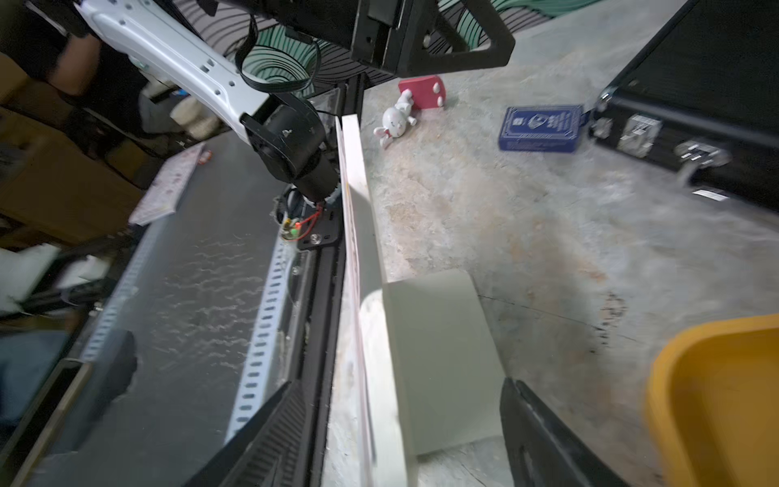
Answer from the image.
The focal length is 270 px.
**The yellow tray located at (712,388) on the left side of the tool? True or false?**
false

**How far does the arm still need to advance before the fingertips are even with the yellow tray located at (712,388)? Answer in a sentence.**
Looking down the gripper's axis, the fingertips are behind the yellow tray located at (712,388) by 7.2cm.

